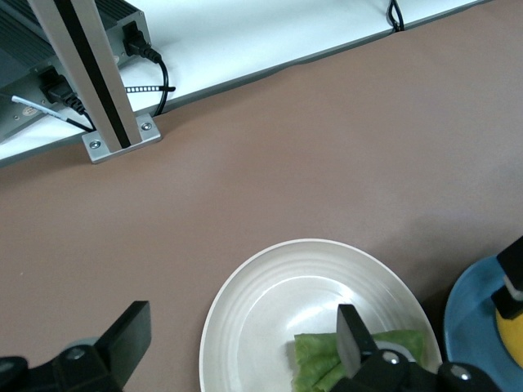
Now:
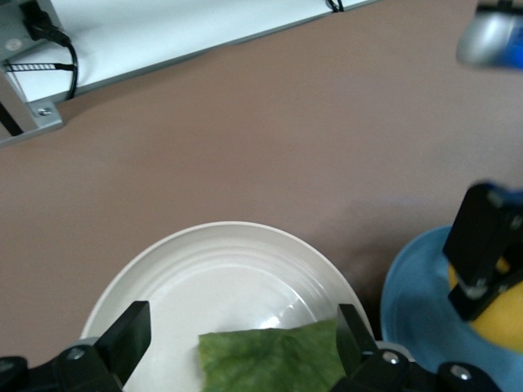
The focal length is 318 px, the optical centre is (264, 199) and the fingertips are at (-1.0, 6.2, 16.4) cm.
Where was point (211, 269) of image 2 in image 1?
[296, 278]
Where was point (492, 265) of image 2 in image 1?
out of view
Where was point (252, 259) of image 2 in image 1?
[330, 271]
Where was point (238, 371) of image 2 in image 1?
[324, 366]
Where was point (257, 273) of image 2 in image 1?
[333, 284]
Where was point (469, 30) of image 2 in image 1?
out of view
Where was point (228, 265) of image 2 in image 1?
[310, 276]
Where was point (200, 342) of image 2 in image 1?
[296, 341]
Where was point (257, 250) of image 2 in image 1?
[334, 264]
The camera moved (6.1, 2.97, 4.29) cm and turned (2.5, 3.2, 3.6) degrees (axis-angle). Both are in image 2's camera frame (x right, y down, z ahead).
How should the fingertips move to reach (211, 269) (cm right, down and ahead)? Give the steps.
In image 1: (296, 278)
Lens distortion: small
Corrected for the turn = (296, 278) rotated by (-2.5, -3.2, -3.6) degrees = (284, 291)
Shift in x = 284 - 211 = 73 px
Pixels from centre = 284 - 264 = 20 px
Depth = (focal length × move right - pixels from centre × move ahead) / shift = (318 × 6.1 - 20 × 4.29) / 73 = (1939.8 - 85.8) / 73 = 1854 / 73 = 25.4 cm
Right of the camera = (x - centre x) × depth / focal length = (211 - 264) × 25.4 / 318 = -4.2 cm
Down from the camera = (y - centre y) × depth / focal length = (269 - 199) × 25.4 / 318 = 5.6 cm
Offset = (right, down, depth) - fingertips = (-4.2, 5.6, 25.4) - (-1.0, 6.2, 16.4) = (-3.2, -0.6, 9.0) cm
Would closing now pinch that exact spot? no
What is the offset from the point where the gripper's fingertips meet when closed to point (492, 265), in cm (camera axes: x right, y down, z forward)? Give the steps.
In image 1: out of view, so can't triangulate
Estimated depth ≈ 16.8 cm
Right of the camera ≈ 12.2 cm
Down from the camera ≈ 3.5 cm
Offset = (right, down, depth) - fingertips = (12.2, 3.5, 16.8) - (-1.0, 6.2, 16.4) = (13.2, -2.7, 0.4) cm
Would closing now pinch that exact spot? no
